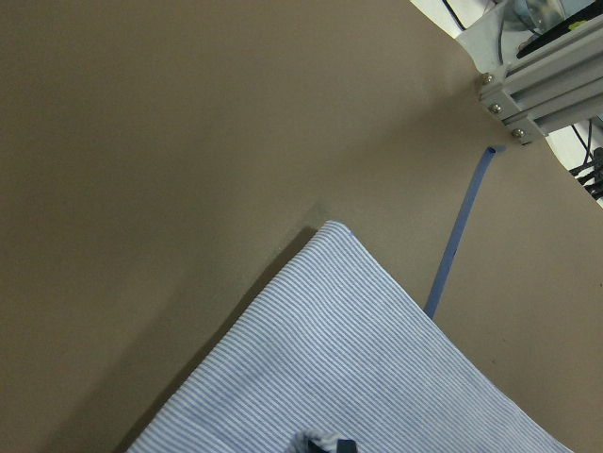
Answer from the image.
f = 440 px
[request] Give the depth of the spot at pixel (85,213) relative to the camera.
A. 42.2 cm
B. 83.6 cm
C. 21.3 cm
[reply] C. 21.3 cm
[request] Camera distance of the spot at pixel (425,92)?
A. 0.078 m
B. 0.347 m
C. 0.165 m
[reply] B. 0.347 m
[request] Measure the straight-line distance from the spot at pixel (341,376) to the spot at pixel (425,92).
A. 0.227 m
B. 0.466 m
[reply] A. 0.227 m
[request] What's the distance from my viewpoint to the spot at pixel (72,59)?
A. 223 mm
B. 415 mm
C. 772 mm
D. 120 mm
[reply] A. 223 mm
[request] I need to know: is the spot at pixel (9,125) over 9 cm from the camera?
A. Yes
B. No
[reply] A. Yes
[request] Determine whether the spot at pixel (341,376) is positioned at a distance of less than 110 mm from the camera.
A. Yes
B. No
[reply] B. No
